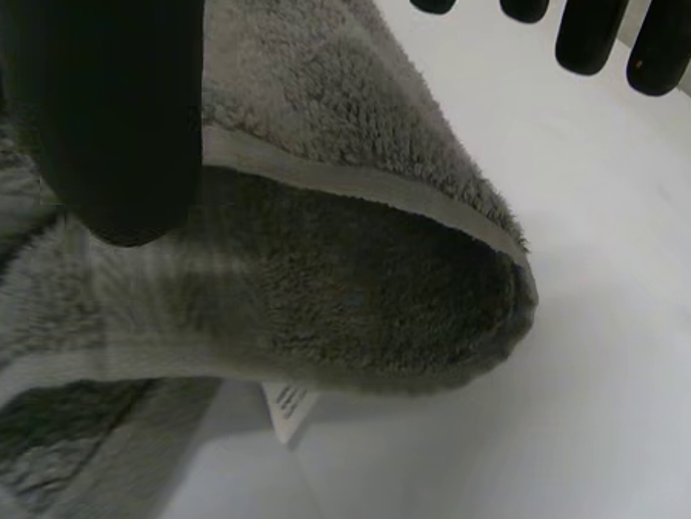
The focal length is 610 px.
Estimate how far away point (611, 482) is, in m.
0.183
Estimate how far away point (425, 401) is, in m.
0.175
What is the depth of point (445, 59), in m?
0.386
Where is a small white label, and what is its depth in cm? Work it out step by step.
Location: (291, 405)
Edges: (265, 397), (302, 419)
Apparent span = sqrt((302 - 265)**2 + (419 - 397)**2) = 43 px
Actual span ~ 1.1 cm
Distance = focal length * actual span / apparent span = 610 * 1.1 / 43 = 15.6 cm
